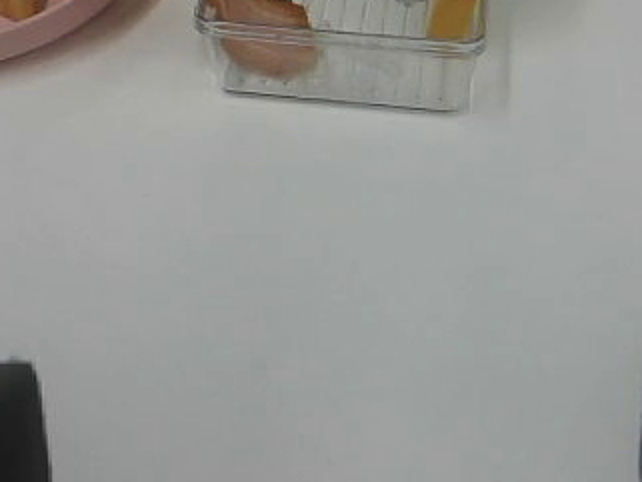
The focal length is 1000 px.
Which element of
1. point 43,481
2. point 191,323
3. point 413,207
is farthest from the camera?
point 413,207

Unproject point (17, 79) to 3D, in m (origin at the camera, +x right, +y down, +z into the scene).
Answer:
(-0.151, -0.080, 0.493)

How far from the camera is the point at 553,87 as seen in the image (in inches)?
18.97

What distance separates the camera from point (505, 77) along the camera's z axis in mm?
486

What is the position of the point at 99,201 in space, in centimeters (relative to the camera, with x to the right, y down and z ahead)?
(-9.9, -1.8, 44.7)

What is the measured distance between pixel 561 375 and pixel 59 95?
0.270 m

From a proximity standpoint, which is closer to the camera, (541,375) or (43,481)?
(43,481)

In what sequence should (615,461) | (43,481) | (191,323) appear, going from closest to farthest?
1. (43,481)
2. (615,461)
3. (191,323)

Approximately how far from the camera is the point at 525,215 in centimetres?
43.7

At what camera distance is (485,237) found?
16.96 inches

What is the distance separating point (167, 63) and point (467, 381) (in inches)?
8.79

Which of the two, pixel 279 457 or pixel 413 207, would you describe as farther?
pixel 413 207

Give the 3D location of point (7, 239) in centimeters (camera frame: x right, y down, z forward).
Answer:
(-13.6, -0.1, 43.7)

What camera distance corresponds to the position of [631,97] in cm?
47.6

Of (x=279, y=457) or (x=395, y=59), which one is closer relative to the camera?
(x=279, y=457)

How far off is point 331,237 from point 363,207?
22mm

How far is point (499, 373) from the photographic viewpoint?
394mm

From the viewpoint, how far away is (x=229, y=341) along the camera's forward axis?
405 mm

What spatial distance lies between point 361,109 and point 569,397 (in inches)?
6.65

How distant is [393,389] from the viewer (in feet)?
1.282

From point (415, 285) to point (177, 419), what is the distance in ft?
0.361

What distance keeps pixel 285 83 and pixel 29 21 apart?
12.7 cm

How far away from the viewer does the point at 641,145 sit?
45.9cm
